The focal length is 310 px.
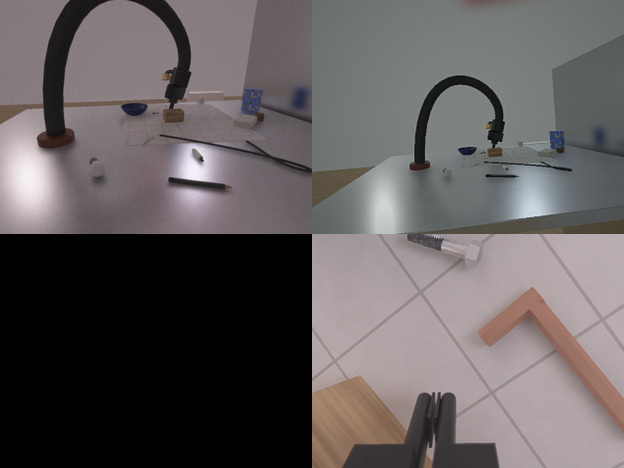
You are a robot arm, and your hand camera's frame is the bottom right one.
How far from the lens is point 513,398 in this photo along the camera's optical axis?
135 mm

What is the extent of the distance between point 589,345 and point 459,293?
5.8 centimetres

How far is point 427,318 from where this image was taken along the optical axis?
0.454ft

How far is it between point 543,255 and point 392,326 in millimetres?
72

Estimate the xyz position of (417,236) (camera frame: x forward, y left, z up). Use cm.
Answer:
(12.8, 2.1, 4.7)

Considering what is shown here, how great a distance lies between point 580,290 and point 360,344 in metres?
0.099

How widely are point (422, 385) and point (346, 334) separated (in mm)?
43

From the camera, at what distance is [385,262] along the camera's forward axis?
13.9 centimetres

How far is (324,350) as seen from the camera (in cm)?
15.0

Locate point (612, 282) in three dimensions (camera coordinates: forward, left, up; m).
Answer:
(0.123, -0.057, 0.027)

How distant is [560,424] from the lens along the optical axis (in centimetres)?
13.3

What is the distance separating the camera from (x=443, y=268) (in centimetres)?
13.4

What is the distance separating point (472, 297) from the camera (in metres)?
0.134

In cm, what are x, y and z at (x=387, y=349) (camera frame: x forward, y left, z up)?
(14.3, 3.7, 0.1)

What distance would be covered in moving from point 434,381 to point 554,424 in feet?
0.181

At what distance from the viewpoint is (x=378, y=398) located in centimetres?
14.6

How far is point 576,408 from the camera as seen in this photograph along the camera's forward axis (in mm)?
131
